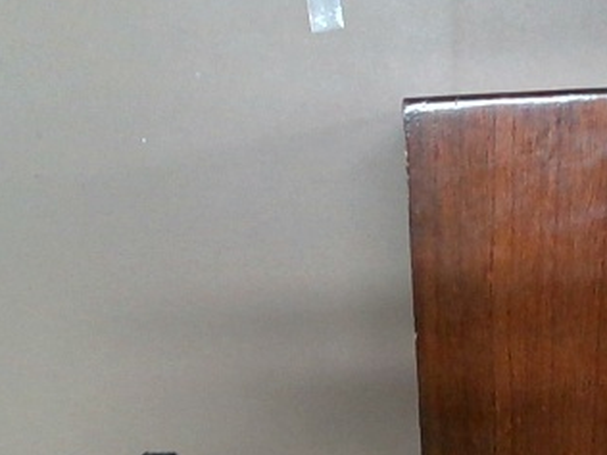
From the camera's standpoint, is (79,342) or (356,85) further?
(79,342)

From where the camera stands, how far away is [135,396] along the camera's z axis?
0.606 meters

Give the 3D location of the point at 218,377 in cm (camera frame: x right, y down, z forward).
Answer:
(-6.5, 11.7, 59.4)

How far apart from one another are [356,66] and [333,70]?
1.7cm

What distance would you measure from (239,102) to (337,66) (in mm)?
78

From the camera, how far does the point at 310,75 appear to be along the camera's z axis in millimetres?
555

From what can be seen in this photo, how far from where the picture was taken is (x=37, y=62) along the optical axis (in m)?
0.583

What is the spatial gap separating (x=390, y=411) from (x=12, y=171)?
34.3cm

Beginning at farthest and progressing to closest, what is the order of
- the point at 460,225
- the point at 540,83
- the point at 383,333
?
the point at 383,333, the point at 540,83, the point at 460,225

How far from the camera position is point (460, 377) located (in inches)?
13.92

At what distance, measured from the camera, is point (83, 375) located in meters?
0.610

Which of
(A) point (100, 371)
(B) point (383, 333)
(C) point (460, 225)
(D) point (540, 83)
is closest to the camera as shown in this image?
(C) point (460, 225)

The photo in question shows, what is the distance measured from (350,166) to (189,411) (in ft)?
0.762

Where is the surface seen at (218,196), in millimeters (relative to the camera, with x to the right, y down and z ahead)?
(-63, -23, 576)

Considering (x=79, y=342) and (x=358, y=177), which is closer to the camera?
(x=358, y=177)

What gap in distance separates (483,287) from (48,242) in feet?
1.235

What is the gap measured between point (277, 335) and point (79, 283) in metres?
0.158

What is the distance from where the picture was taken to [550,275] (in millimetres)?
341

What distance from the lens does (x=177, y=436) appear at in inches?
23.81

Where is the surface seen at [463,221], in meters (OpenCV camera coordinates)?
(0.076, -0.003, 0.344)

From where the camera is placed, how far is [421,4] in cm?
53.7

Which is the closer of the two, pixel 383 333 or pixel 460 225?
pixel 460 225

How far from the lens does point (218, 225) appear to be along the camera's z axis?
1.899 ft
